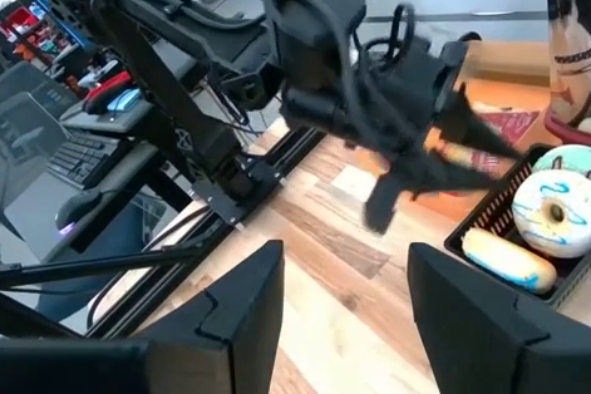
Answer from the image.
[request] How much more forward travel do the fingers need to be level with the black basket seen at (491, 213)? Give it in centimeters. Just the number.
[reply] 29.1
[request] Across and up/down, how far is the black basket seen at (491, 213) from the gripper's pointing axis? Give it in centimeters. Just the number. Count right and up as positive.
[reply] (17.7, -11.7)
